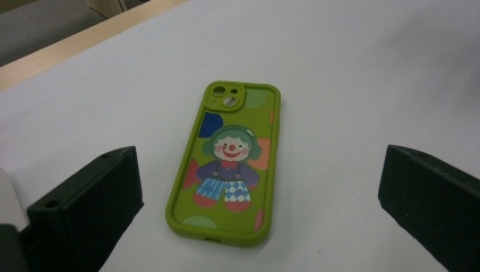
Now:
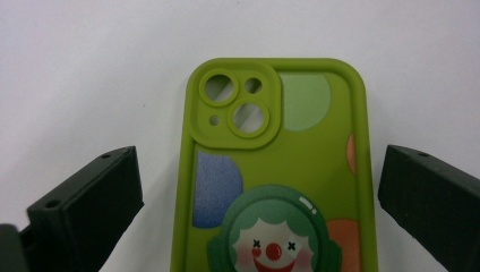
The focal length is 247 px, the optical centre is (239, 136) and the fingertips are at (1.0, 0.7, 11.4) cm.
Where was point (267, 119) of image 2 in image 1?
[237, 102]
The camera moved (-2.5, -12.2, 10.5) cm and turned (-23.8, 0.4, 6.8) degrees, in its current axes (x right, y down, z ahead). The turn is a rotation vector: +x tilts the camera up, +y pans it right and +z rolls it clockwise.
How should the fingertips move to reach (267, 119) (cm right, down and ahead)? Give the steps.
Same point in image 1: (237, 102)
Lens distortion: small
Without the rotation = (237, 102) rotated by (23.8, -0.4, -6.8) degrees = (223, -15)
Parallax in y = -15 - 119 = -134 px
Pixels from centre = -15 - 136 = -151 px
Depth = (focal length * move down - pixels from centre * move ahead) / parallax = (247 * (-12.2) - (-151) * 10.5) / (-134) = (-3013.4 - (-1585.5)) / (-134) = -1427.9 / (-134) = 10.7 cm
Right of the camera = (x - centre x) * depth / focal length = (267 - 239) * 10.7 / 247 = 1.2 cm
Down from the camera = (y - centre y) * depth / focal length = (119 - 136) * 10.7 / 247 = -0.7 cm
Offset = (right, down, depth) - fingertips = (1.2, -0.7, 10.7) - (1.0, 0.7, 11.4) = (0.2, -1.4, -0.7) cm
If I closed now, would that point be between the fingertips? maybe
